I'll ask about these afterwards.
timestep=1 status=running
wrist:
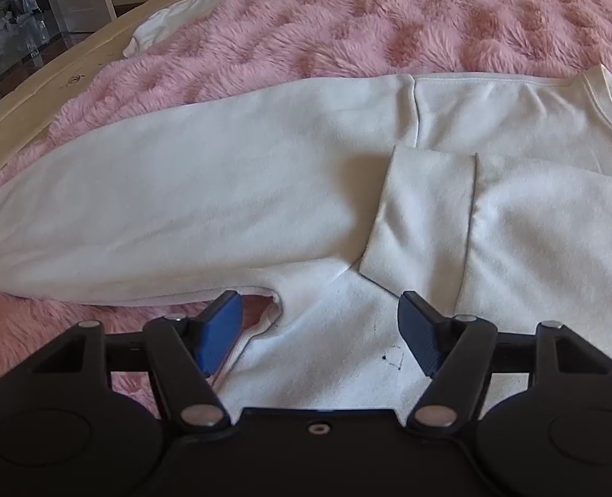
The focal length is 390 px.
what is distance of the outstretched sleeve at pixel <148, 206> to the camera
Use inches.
9.5
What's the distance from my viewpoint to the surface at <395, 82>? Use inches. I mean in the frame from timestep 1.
11.2
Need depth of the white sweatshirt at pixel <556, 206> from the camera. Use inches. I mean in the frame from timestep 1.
7.9
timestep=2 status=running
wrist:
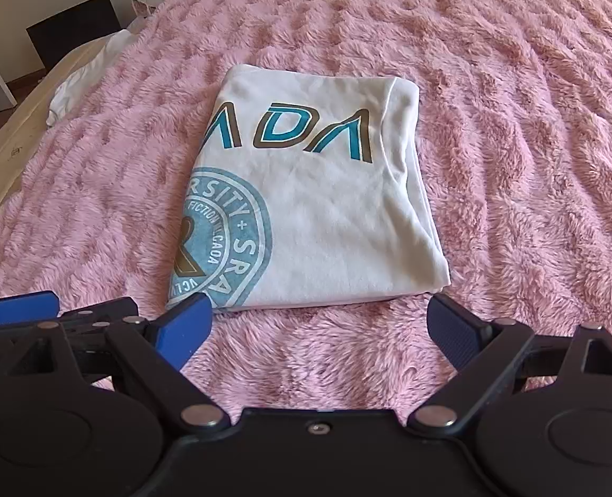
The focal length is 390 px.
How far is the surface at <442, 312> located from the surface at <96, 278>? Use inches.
14.8
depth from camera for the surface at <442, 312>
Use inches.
4.6
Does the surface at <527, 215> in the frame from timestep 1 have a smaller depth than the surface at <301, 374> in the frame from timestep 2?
Yes.
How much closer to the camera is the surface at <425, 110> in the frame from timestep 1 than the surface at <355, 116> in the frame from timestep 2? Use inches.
6.2
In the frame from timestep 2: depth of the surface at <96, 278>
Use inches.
15.0
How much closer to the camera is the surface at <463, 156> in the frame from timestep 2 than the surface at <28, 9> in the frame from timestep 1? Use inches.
106.7
